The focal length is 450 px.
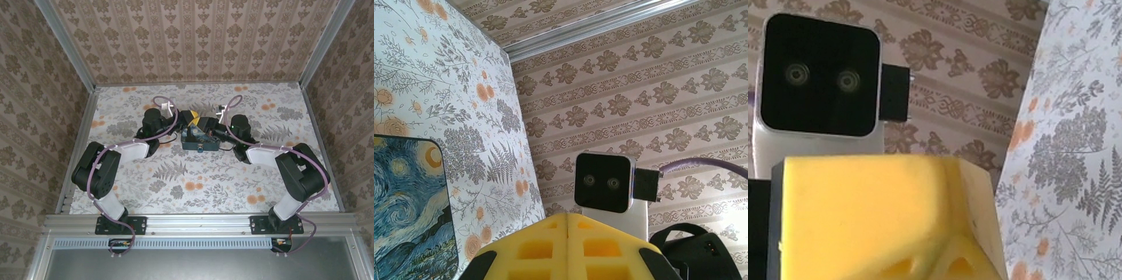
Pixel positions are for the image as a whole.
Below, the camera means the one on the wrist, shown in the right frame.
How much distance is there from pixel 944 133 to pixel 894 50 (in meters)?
0.15

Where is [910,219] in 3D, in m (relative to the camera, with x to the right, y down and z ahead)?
(-0.004, 0.014, 0.077)

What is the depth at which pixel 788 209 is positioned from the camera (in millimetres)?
87

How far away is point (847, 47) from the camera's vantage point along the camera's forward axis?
16.3 centimetres

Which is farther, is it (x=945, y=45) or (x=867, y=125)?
(x=945, y=45)

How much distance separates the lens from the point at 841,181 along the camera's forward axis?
8.4 cm

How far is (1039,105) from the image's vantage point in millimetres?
594

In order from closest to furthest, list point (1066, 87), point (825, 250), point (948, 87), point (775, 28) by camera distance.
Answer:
point (825, 250), point (775, 28), point (1066, 87), point (948, 87)

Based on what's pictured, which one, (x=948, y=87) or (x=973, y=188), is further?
(x=948, y=87)

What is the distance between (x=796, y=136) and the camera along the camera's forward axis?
15.9 cm

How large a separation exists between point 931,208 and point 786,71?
0.10 meters

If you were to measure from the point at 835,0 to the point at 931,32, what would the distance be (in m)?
0.16

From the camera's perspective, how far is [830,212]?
3.26 inches

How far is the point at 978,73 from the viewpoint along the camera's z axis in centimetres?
74.3

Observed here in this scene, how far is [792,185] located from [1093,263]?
343 mm

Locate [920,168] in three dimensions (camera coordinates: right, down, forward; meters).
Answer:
(-0.003, 0.005, 0.080)

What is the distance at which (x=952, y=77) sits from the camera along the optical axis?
2.409 feet

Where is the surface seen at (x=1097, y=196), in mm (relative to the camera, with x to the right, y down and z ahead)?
(147, 51, 400)

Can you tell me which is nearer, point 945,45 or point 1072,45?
point 1072,45

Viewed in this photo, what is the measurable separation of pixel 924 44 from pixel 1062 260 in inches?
16.97

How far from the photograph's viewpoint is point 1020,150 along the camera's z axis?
23.89 inches

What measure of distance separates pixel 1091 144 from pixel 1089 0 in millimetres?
209

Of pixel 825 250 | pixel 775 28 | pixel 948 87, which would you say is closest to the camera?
pixel 825 250
